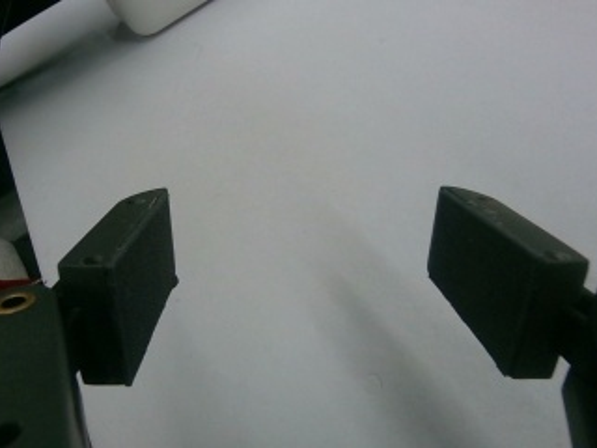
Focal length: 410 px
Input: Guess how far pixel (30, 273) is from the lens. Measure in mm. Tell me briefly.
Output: The estimated depth of pixel (30, 273) from the camera is 228 millimetres.
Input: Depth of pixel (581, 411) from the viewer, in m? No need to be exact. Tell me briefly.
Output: The distance from the camera to pixel (581, 411) is 0.07 metres.
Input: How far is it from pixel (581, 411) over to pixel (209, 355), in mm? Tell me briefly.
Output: Between pixel (581, 411) and pixel (209, 355), the distance is 131 millimetres.
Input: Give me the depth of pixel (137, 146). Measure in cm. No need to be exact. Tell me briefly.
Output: From where the picture was taken, pixel (137, 146) is about 27 centimetres away.
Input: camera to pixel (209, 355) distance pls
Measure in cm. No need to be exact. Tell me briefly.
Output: From where the picture was taken, pixel (209, 355) is about 17 centimetres away.
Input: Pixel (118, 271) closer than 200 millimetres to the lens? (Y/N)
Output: Y
